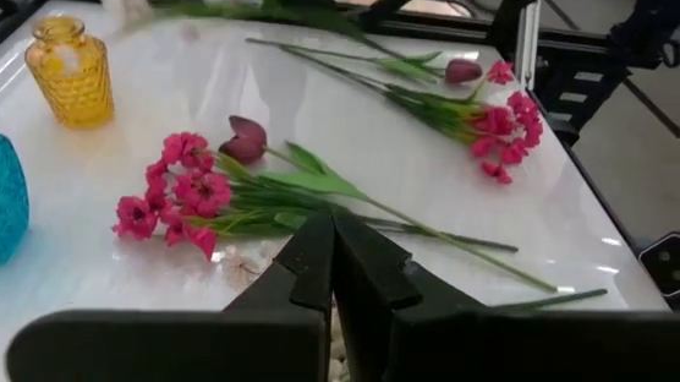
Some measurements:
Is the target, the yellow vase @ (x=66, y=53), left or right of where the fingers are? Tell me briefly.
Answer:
Left.
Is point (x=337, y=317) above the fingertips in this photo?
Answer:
No.
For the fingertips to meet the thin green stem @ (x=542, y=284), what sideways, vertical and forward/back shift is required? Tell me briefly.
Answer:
The move is 0.210 meters right, 0.161 meters down and 0.193 meters forward.
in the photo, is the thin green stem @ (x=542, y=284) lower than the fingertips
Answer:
Yes.
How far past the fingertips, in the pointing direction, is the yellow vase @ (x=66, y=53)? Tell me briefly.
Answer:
Around 0.303 meters forward.
